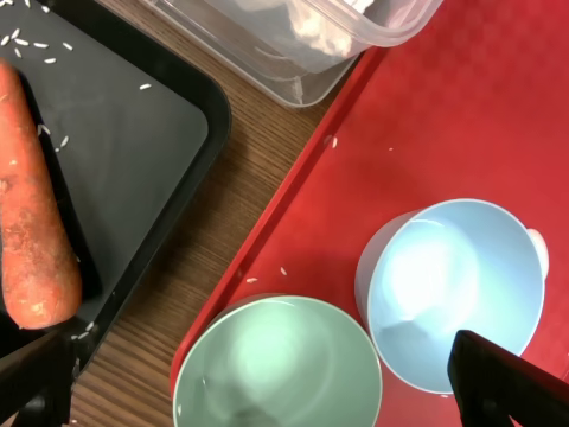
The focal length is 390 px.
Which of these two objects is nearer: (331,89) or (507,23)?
(331,89)

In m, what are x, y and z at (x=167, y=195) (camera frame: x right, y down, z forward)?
(-0.073, -0.011, 0.238)

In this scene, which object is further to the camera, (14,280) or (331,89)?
(331,89)

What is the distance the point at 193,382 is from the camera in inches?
9.29

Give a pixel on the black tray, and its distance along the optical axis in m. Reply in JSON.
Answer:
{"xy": [142, 141], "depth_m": 0.232}

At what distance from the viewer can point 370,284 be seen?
23.8 centimetres

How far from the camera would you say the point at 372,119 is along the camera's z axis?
265 millimetres

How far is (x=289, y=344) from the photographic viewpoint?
262 millimetres

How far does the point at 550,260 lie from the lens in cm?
30.8

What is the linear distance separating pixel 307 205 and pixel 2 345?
0.198 metres

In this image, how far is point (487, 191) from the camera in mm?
290

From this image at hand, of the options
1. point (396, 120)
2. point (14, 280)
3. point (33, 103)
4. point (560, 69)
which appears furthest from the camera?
point (560, 69)

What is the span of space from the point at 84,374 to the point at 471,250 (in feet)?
0.897

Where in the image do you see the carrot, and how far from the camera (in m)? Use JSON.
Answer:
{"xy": [26, 203], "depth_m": 0.196}

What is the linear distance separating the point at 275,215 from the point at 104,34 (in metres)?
0.146

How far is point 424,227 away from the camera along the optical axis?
0.276m

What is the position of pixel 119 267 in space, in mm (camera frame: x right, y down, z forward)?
(-103, 34, 234)

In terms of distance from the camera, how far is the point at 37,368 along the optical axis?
7.7 cm

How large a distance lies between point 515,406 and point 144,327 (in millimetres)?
218
